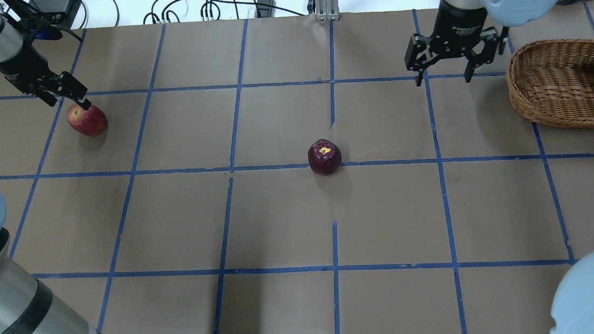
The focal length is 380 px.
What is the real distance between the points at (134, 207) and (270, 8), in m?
0.722
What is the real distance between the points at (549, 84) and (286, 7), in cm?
79.5
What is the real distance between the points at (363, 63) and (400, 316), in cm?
62.8
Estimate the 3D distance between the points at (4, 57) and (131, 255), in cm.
43.9
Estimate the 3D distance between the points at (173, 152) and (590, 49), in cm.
104.7
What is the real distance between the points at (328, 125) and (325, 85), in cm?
12.4
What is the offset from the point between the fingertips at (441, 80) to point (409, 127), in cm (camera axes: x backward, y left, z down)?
-20.9, 1.5, 6.4
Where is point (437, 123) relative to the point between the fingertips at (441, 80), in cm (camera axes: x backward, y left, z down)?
-20.8, -5.4, 5.5
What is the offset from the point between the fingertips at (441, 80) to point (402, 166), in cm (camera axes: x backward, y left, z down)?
-16.9, 4.0, 15.8
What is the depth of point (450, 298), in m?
0.748
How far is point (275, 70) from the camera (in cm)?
100.1
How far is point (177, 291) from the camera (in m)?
0.781
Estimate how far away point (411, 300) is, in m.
0.750
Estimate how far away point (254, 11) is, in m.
1.195
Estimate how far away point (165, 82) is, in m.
1.009
